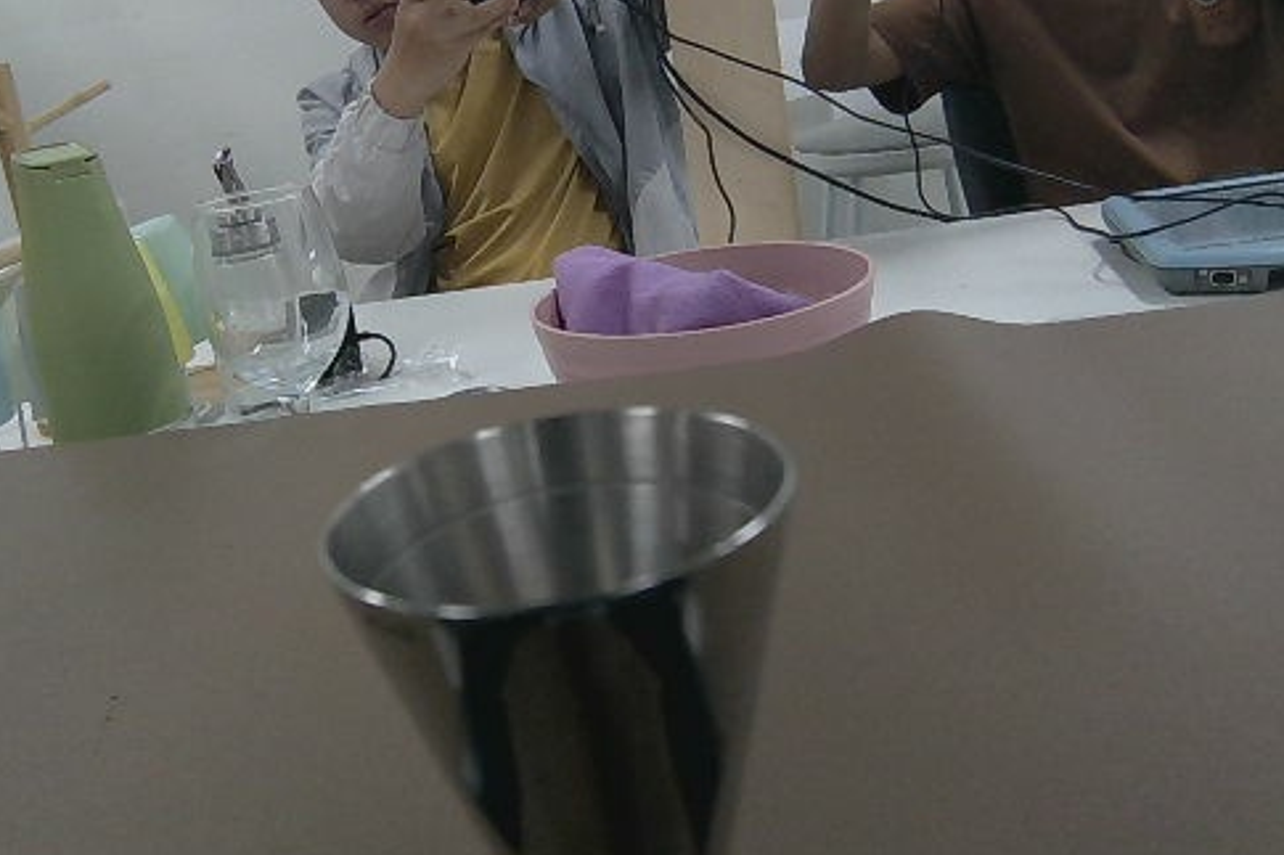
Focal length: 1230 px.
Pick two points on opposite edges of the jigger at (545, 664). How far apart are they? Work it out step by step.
Real span ≈ 3.9 cm
Endpoints: (361, 633), (753, 699)
Span in pixels = √((753 - 361)² + (699 - 633)²) = 398 px
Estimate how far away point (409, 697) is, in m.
0.118
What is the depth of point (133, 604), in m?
0.393
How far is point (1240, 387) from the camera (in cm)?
41.7
